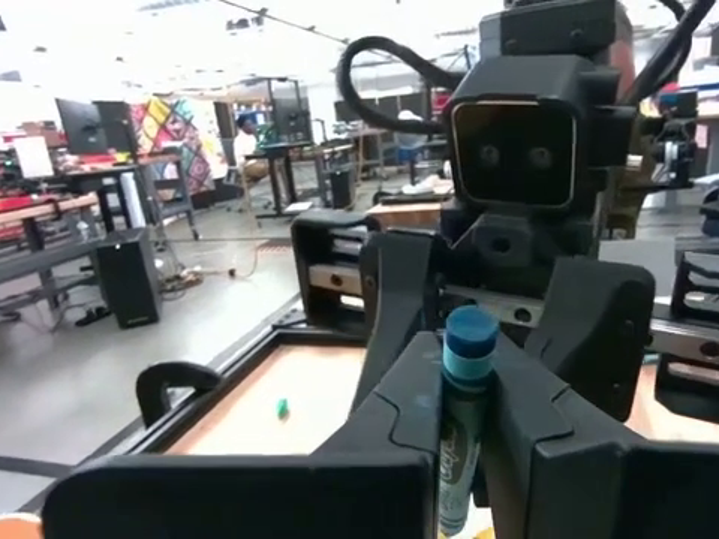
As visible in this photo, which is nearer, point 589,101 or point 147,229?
point 589,101

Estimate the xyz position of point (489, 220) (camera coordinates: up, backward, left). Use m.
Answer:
(0.019, -0.183, -0.050)

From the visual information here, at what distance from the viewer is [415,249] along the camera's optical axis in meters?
0.172

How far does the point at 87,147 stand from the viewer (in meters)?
3.986

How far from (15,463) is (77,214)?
2.190 metres

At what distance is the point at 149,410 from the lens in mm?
566

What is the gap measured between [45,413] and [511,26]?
108.95 inches

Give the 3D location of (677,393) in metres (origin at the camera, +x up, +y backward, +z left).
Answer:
(-0.043, -0.158, -0.111)

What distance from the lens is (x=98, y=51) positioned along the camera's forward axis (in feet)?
17.251

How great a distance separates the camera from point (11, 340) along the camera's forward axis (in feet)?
11.101

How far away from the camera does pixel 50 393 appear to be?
258.6 cm

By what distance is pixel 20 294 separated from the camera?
360.8 centimetres

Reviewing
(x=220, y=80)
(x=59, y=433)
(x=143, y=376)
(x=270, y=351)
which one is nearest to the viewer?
(x=143, y=376)

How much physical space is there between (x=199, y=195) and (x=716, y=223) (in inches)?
205.23

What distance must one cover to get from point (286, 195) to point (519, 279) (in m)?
5.878

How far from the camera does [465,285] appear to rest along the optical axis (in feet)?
0.615

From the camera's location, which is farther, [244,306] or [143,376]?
[244,306]

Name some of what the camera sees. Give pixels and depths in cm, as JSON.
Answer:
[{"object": "blue crayon", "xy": [466, 345], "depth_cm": 8.0}]
